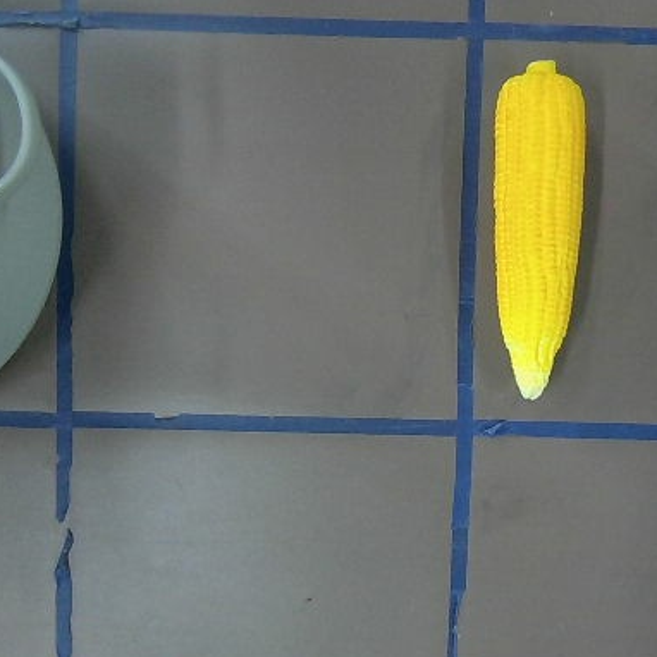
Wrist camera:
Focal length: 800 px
If you stood in front of the camera looking at it, would the corn be on your left? Answer in JSON. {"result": "yes"}
If a hook dragged the corn horizontally until it reached the nearer side edge of the picture, would it move right or left? Answer in JSON. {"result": "right"}
